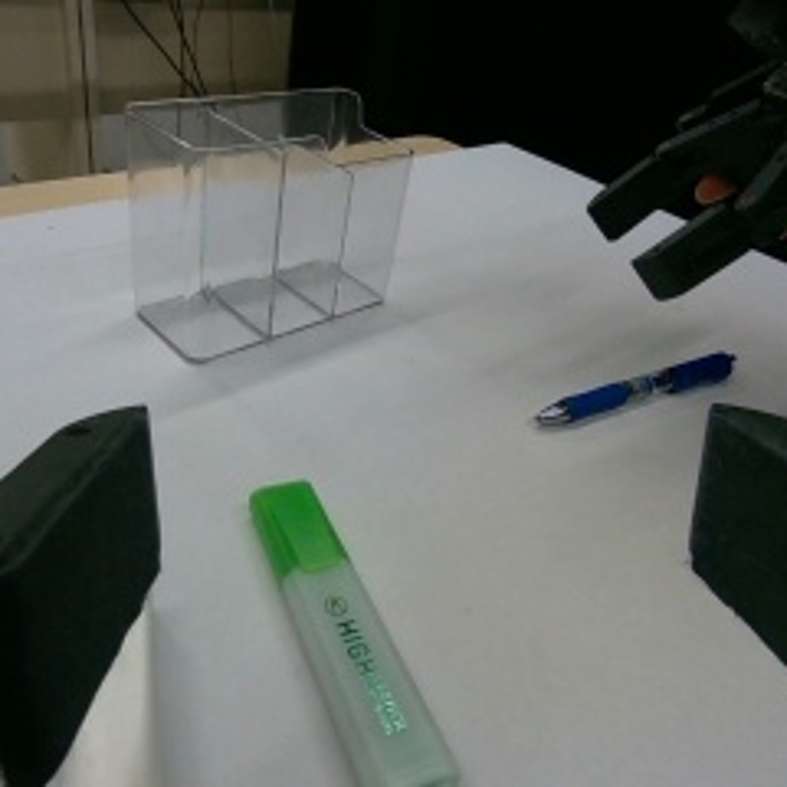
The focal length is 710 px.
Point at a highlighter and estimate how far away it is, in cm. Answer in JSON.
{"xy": [388, 729], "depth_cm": 18.8}
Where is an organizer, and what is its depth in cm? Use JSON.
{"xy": [267, 181], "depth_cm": 29.9}
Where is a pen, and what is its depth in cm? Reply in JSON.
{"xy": [706, 368], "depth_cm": 37.7}
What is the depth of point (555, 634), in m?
0.24
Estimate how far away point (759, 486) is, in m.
0.09
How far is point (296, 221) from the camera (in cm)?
32.3
